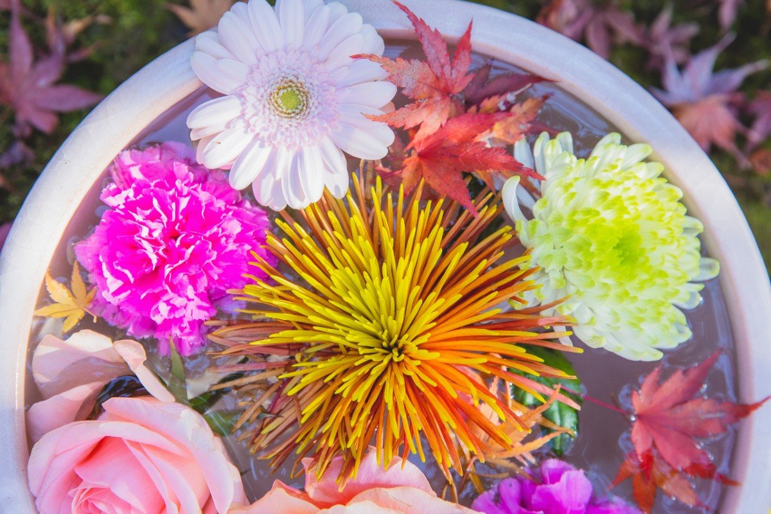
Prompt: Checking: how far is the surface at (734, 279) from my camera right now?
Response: Looking through the camera, the surface at (734, 279) is about 26.9 centimetres away.

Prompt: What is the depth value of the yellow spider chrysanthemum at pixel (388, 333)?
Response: The range from the camera to the yellow spider chrysanthemum at pixel (388, 333) is 25.7 centimetres.

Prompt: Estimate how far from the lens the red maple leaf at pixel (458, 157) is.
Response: Along the camera's viewing axis, the red maple leaf at pixel (458, 157) is 25.8 centimetres out.

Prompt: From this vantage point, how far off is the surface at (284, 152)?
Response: In this image, the depth of the surface at (284, 152) is roughly 25.9 centimetres.

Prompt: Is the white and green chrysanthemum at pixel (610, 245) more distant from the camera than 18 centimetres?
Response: Yes.

